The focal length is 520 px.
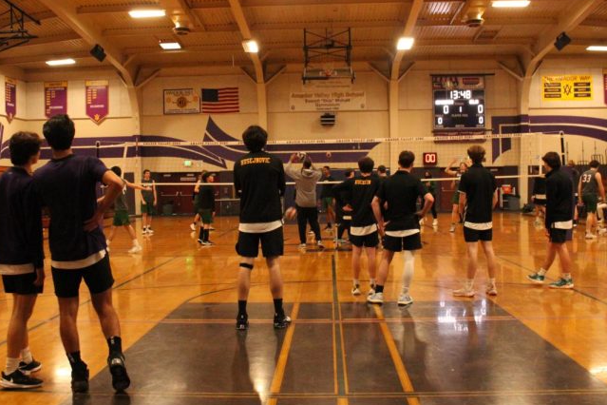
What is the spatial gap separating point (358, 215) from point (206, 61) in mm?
17546

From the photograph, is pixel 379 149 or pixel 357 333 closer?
pixel 357 333

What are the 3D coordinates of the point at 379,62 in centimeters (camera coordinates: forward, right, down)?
(2253, 324, -600)

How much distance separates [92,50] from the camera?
717 inches

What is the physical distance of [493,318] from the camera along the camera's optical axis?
5301 millimetres

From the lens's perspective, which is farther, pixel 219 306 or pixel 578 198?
pixel 578 198

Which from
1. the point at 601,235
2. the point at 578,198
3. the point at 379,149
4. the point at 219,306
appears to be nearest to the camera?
the point at 219,306

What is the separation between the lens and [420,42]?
20243 millimetres

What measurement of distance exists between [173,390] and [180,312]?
7.49 ft

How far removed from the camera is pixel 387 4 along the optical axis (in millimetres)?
16819

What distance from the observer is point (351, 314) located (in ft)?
18.0

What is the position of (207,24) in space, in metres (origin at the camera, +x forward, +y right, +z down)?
(18.03, -3.34, -6.19)

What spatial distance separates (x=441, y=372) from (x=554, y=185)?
405 cm

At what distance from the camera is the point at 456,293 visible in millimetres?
6464

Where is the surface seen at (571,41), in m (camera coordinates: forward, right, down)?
(20.34, 10.19, -6.14)

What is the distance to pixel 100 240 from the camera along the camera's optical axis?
3.44m

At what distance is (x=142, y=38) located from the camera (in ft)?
64.1

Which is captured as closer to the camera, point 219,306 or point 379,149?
point 219,306

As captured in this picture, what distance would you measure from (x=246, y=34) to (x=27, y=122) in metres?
12.1

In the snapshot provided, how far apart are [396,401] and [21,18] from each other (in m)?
17.6

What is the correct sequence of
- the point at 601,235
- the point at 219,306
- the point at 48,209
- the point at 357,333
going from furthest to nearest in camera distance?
the point at 601,235 > the point at 219,306 > the point at 357,333 > the point at 48,209

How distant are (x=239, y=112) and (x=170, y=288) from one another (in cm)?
1668

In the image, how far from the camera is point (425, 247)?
36.6 feet
